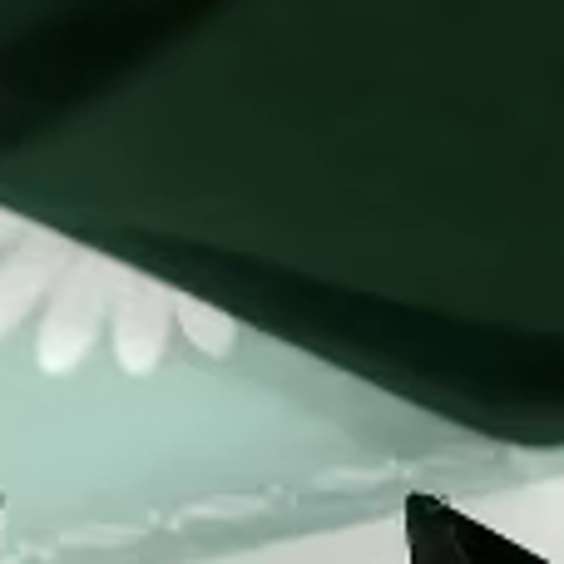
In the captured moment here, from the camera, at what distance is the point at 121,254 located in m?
0.275

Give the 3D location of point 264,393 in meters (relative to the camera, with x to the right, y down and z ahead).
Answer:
(-0.005, 0.029, 0.311)

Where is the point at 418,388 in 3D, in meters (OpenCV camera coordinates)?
(0.038, 0.030, 0.331)

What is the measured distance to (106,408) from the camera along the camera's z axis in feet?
0.966

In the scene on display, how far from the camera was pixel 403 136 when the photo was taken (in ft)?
0.947

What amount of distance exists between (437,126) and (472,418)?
95 millimetres

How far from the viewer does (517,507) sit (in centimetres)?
37.2

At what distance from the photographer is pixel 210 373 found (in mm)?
301

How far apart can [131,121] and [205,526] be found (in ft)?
0.402

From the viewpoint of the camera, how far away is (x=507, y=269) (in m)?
0.322

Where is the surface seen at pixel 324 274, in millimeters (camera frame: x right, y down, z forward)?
(10, -2, 300)

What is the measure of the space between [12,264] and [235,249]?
0.176ft

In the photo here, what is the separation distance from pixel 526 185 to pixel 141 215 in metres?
0.103

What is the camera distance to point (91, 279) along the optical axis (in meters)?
0.275

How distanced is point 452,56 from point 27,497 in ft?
0.494

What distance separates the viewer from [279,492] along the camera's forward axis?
33.1 centimetres

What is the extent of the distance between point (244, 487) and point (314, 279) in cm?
6.5

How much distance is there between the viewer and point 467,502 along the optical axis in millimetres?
360
